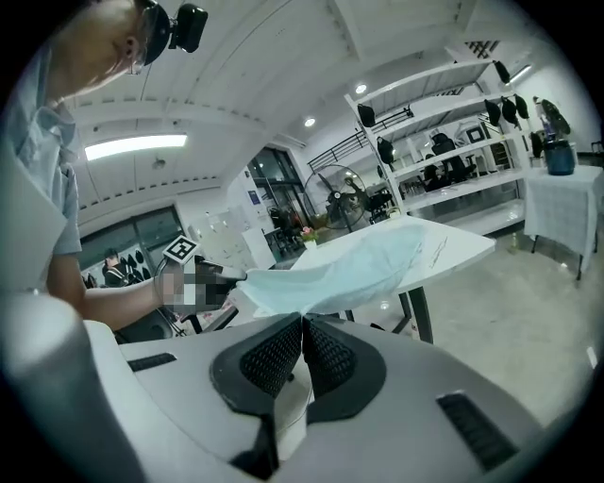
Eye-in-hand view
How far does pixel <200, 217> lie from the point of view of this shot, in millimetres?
Roughly 2664 millimetres
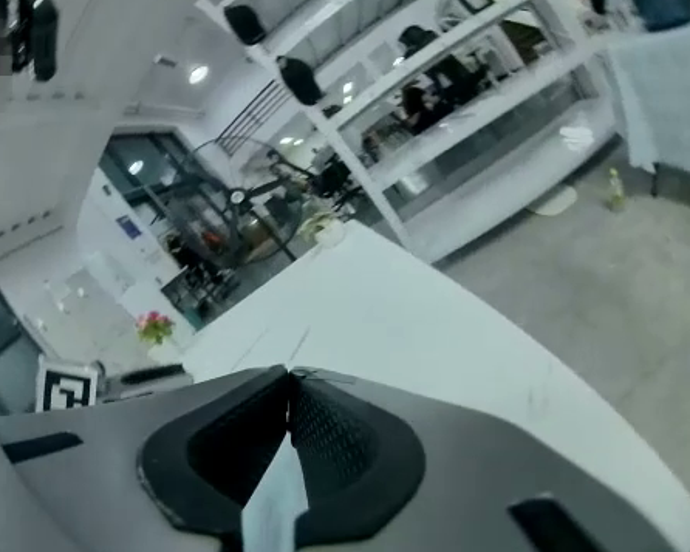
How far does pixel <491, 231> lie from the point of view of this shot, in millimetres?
Roughly 1352 millimetres
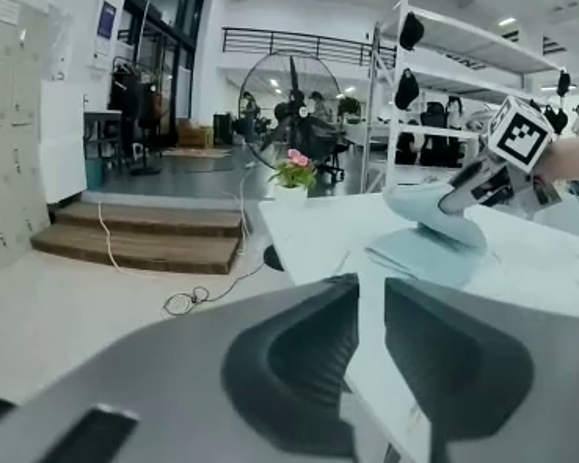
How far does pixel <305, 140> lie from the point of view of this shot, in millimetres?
Roughly 1504 millimetres
